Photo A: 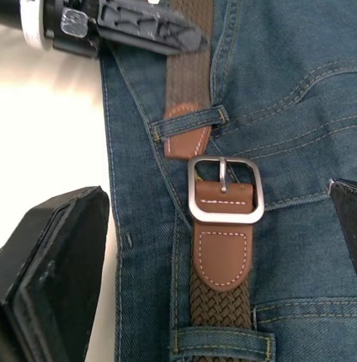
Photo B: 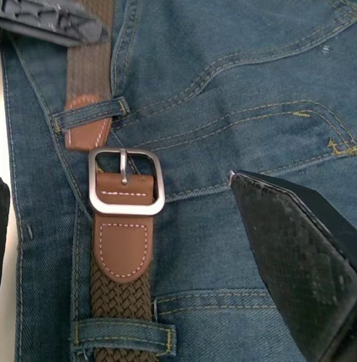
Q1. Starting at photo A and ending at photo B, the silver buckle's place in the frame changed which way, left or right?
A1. left

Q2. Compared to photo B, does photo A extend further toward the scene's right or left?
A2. left

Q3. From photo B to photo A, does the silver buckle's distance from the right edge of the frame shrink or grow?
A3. shrink

